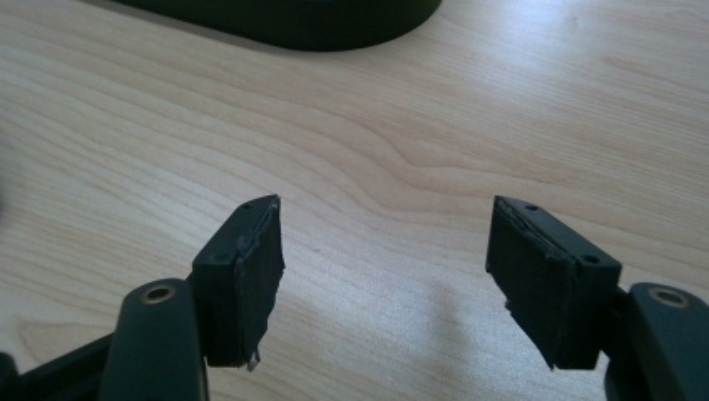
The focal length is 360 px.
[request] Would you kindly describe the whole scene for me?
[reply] A pale surface with a wood-grain pattern fills most of the view, with some light reflecting off it. Two black gripper fingers reach in from the lower left and lower right, with nothing held between them. A dark object with a rounded edge is partly visible at the top.
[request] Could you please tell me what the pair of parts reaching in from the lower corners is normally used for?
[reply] Grasping and holding things.
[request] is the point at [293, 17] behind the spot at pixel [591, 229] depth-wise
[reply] Yes.
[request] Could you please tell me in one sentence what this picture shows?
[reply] The picture shows two black gripper fingers held open over a light wood-grain surface, with part of a dark, rounded object at the top edge.
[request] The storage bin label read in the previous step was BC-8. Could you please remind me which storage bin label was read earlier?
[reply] The storage bin label was BC-8.
